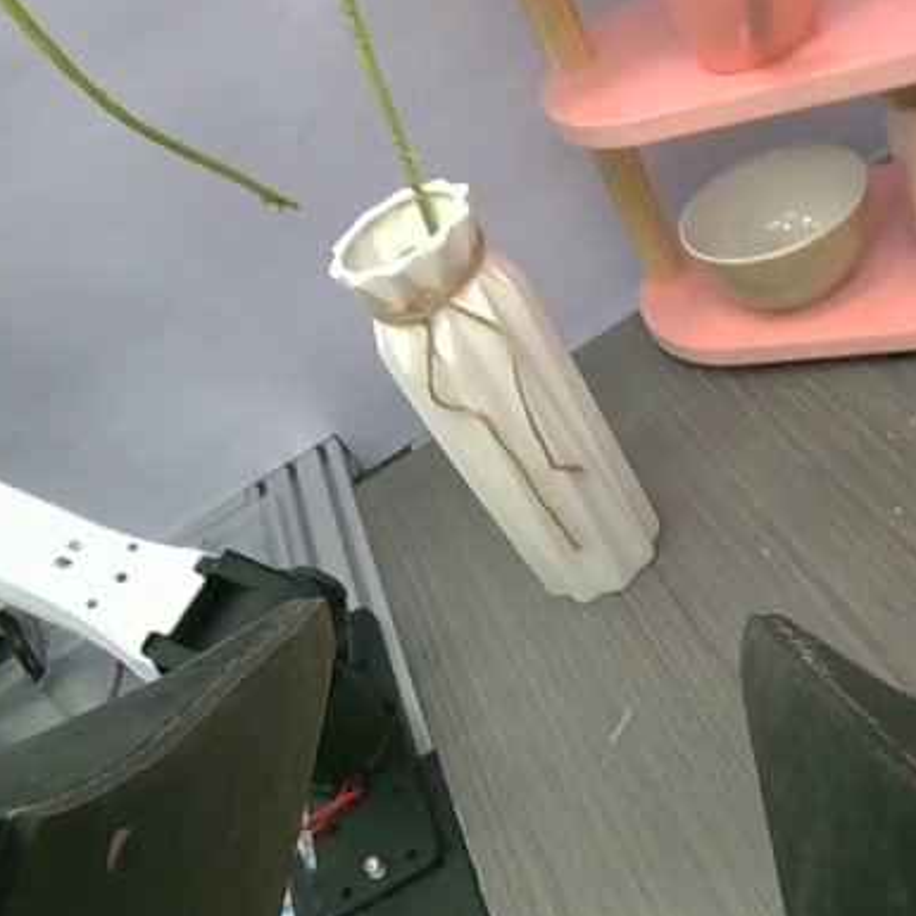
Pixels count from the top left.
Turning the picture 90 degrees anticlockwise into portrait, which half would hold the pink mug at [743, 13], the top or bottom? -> Top.
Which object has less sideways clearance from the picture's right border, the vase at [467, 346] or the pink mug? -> The pink mug.
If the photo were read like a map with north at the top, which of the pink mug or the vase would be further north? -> The pink mug.
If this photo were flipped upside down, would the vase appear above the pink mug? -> Yes.
